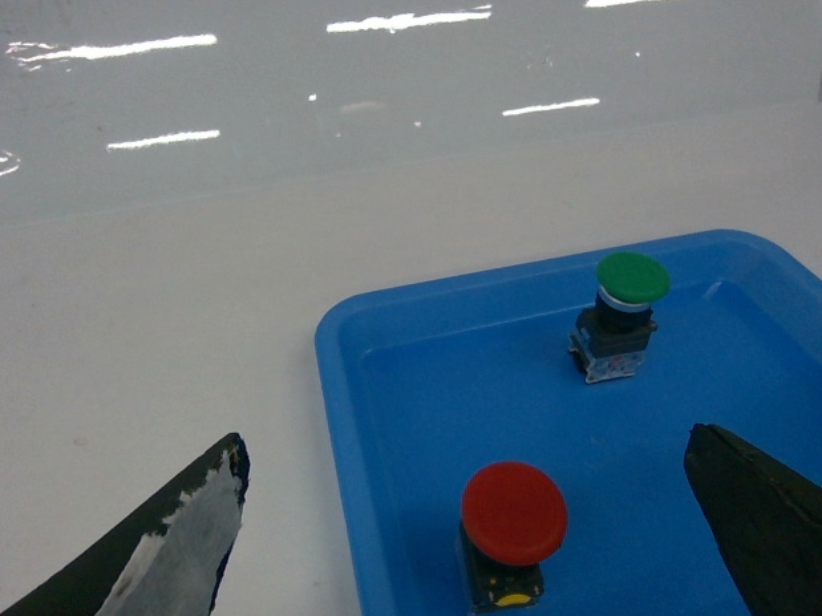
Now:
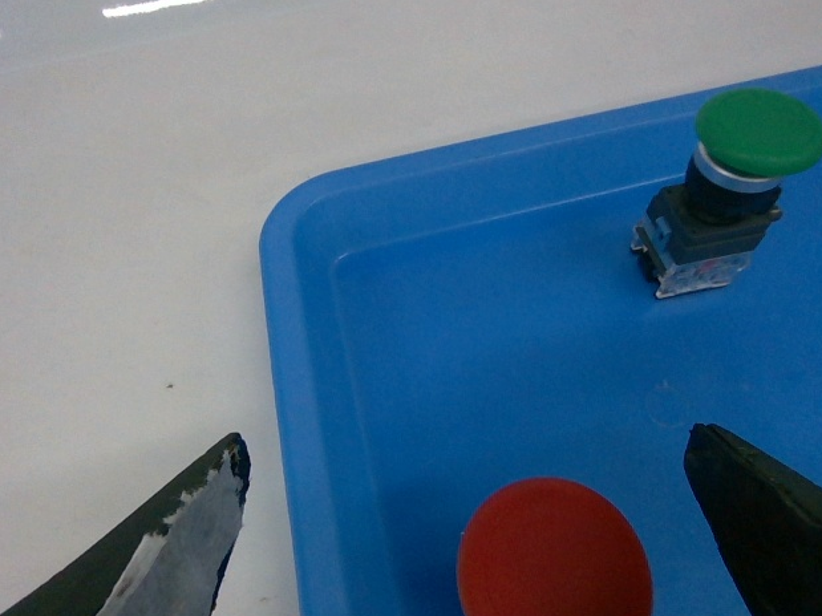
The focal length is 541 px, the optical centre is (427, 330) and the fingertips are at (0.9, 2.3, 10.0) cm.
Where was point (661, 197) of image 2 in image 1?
[583, 315]
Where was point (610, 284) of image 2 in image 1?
[555, 374]
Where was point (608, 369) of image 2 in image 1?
[555, 429]
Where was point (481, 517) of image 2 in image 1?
[473, 483]
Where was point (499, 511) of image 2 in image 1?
[486, 479]
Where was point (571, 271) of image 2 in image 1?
[528, 365]
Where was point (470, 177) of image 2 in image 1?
[457, 300]
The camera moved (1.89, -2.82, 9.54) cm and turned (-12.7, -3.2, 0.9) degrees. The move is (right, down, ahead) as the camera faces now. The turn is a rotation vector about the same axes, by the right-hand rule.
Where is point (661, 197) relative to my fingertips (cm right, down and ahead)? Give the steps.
In image 1: (583, 315)
Lens distortion: small
Corrected for the turn = (583, 315) rotated by (12.7, 3.2, -0.9) degrees = (621, 188)
Parallax in x = 621 - 661 = -40 px
Pixels from centre = 621 - 427 = 194 px
Depth = (focal length × move right - pixels from centre × move ahead) / parallax = (541 × 1.89 - 194 × 9.54) / (-40) = (1022.49 - 1850.76) / (-40) = -828.27 / (-40) = 20.7 cm
Right of the camera = (x - centre x) × depth / focal length = (661 - 427) × 20.7 / 541 = 9.0 cm
Down from the camera = (y - centre y) × depth / focal length = (197 - 330) × 20.7 / 541 = -5.1 cm
Offset = (right, down, depth) - fingertips = (9.0, -5.1, 20.7) - (0.9, 2.3, 10.0) = (8.1, -7.4, 10.7) cm
If I closed now, would that point be between the fingertips? no
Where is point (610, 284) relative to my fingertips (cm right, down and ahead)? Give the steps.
In image 1: (555, 374)
Lens distortion: small
Corrected for the turn = (555, 374) rotated by (12.7, 3.2, -0.9) degrees = (588, 251)
Parallax in y = 251 - 284 = -33 px
Pixels from centre = 251 - 330 = -79 px
Depth = (focal length × move down - pixels from centre × move ahead) / parallax = (541 × (-2.82) - (-79) × 9.54) / (-33) = (-1525.62 - (-753.66)) / (-33) = -771.96 / (-33) = 23.4 cm
Right of the camera = (x - centre x) × depth / focal length = (610 - 427) × 23.4 / 541 = 7.9 cm
Down from the camera = (y - centre y) × depth / focal length = (284 - 330) × 23.4 / 541 = -2.0 cm
Offset = (right, down, depth) - fingertips = (7.9, -2.0, 23.4) - (0.9, 2.3, 10.0) = (7.0, -4.3, 13.4) cm
If I closed now, would that point be between the fingertips? no
